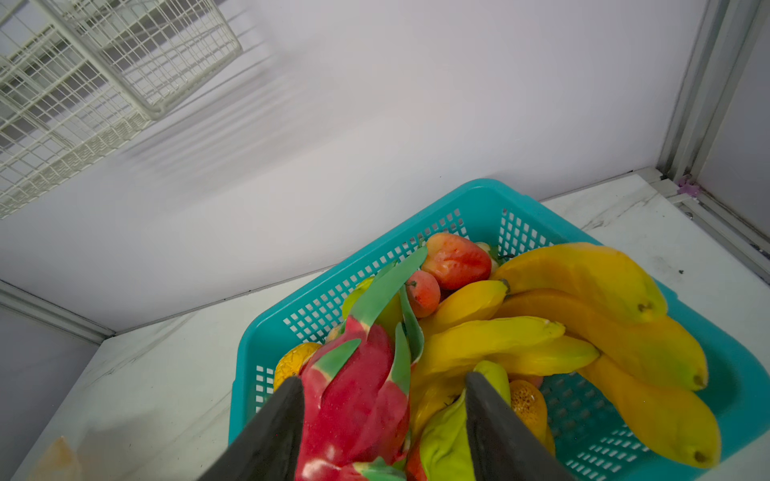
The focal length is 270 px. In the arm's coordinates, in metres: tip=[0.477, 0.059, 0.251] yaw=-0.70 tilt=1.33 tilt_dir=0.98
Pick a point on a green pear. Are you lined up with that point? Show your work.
Green pear: at (445, 441)
Going straight down, the gripper lands at: (454, 458)
Gap right in the image ≈ -0.005 m
Gap up in the image ≈ 0.009 m
Image right, in the arm's axes = (cos(yaw), sin(yaw)) = (cos(-0.70), sin(-0.70)) = (0.765, -0.644)
Image up, in the arm's axes = (-sin(yaw), cos(yaw)) = (0.644, 0.765)
Move = gap right · image right + gap up · image up = -0.005 · (0.765, -0.644) + 0.009 · (0.644, 0.765) = (0.002, 0.010) m
New position = tip + move = (0.477, 0.059) + (0.002, 0.010) = (0.479, 0.069) m
Length of the move = √(0.002² + 0.010²) = 0.010 m
Lined up (within 0.02 m)? 0.010 < 0.02, so yes
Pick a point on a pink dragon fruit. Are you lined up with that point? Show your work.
Pink dragon fruit: at (358, 396)
Going straight down, the gripper lands at: (454, 458)
Gap right in the image ≈ -0.049 m
Gap up in the image ≈ 0.027 m
Image right, in the arm's axes = (cos(yaw), sin(yaw)) = (cos(-0.70), sin(-0.70)) = (0.765, -0.644)
Image up, in the arm's axes = (-sin(yaw), cos(yaw)) = (0.644, 0.765)
Move = gap right · image right + gap up · image up = -0.049 · (0.765, -0.644) + 0.027 · (0.644, 0.765) = (-0.020, 0.052) m
New position = tip + move = (0.477, 0.059) + (-0.020, 0.052) = (0.457, 0.111) m
Length of the move = √((-0.020)² + 0.052²) = 0.056 m
Lined up (within 0.02 m)? 0.056 ≥ 0.02, so no
